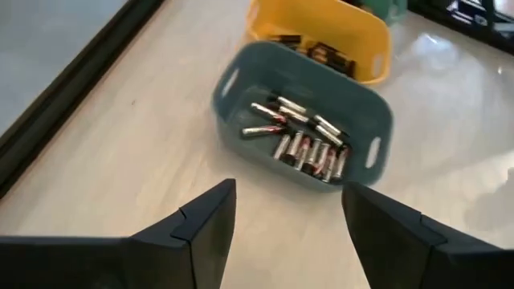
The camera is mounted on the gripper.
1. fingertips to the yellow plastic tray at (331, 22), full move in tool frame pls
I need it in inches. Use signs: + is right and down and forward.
3.0, -3.5, 9.8
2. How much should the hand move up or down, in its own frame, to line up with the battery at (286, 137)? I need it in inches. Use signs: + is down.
1.0
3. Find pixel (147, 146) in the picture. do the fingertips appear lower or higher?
lower
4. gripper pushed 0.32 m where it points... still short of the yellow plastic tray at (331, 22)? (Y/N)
N
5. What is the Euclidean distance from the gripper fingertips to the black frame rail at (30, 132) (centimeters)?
23.1
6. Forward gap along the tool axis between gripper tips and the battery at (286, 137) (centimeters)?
15.4
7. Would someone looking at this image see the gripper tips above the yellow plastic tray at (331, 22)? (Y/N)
N
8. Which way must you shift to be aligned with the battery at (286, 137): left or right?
right
